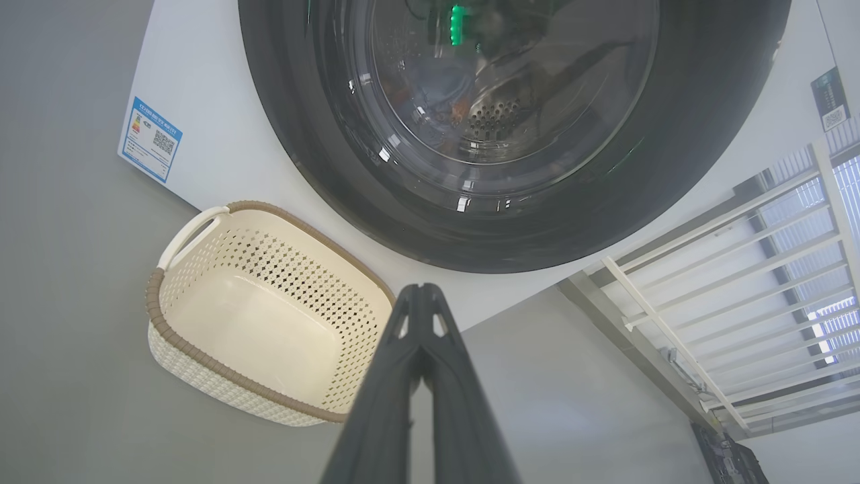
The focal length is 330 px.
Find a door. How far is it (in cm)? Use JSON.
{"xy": [706, 134], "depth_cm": 30.1}
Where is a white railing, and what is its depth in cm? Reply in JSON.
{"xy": [758, 269], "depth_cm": 138.8}
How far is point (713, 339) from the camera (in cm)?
170.7
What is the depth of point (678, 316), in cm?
165.4
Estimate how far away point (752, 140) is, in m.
0.337
